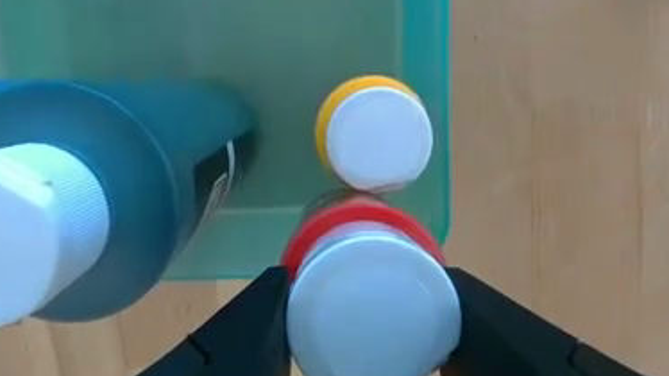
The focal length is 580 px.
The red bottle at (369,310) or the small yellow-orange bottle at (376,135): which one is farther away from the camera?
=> The small yellow-orange bottle
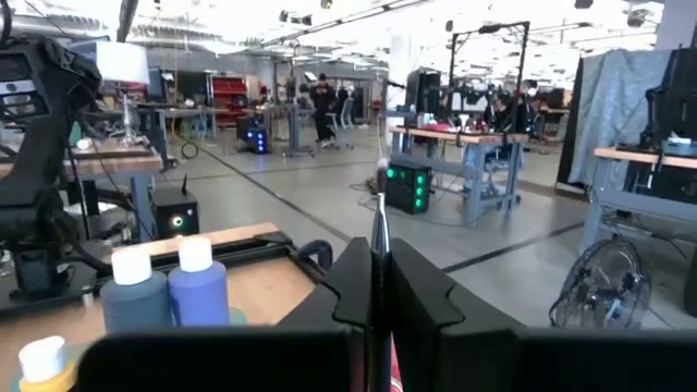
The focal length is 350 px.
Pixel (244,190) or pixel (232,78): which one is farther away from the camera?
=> Pixel (232,78)
